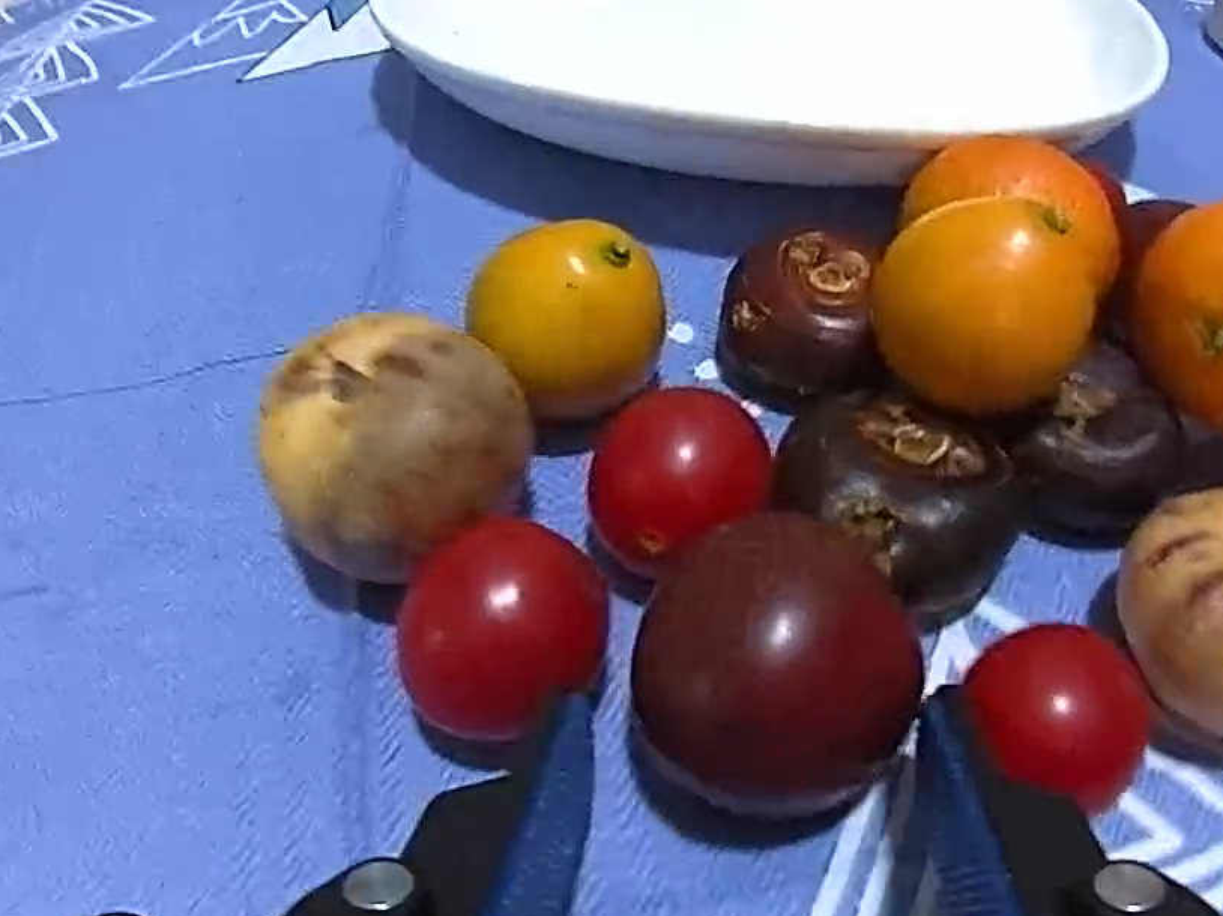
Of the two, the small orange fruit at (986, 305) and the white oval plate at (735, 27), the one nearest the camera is the small orange fruit.
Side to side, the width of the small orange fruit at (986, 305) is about 4cm.
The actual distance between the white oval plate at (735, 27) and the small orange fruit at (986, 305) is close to 20cm.
